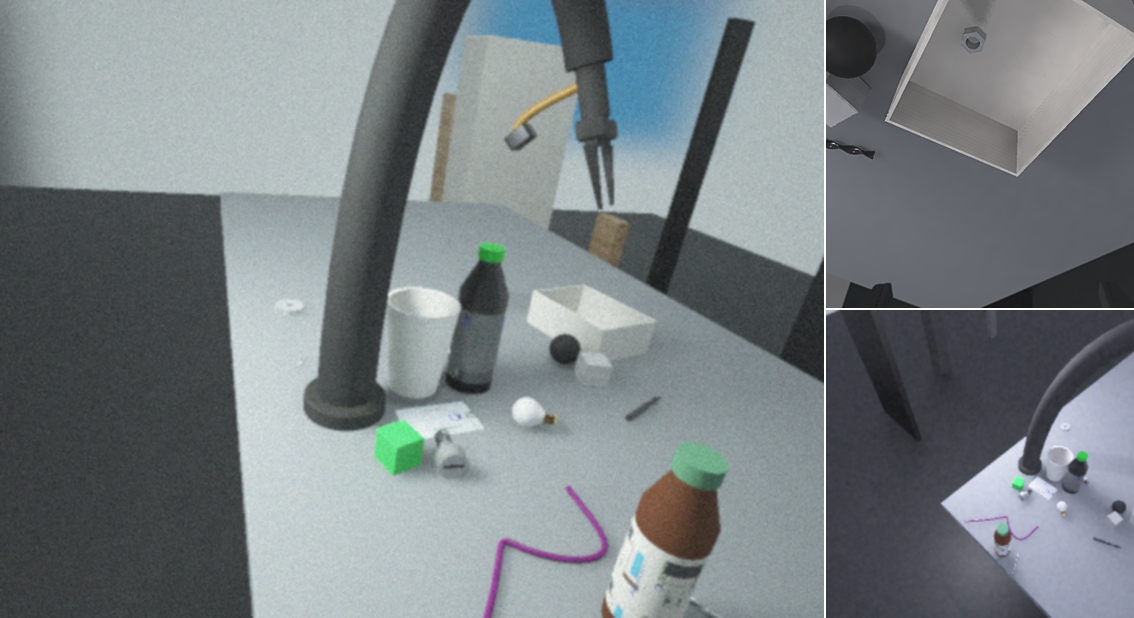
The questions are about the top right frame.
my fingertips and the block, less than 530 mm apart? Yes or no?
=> yes
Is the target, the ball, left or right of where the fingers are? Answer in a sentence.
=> With respect to the fingers, the ball is located on the left.
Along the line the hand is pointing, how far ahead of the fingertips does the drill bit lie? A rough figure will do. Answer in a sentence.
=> Counting only the direction the gripper points, the drill bit is ahead of the jaw tips by 239 mm.
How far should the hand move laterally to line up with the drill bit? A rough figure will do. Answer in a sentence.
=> The left/right displacement of the drill bit relative to the tool tip is 160 mm to the left.
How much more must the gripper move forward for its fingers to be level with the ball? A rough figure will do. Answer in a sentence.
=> Along where the gripper points, the separation between its tips and the ball is 158 mm.
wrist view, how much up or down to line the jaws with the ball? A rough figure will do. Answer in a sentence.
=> In the gripper's frame, the ball sits relative to its pointing line, up or down, at 59 mm up.
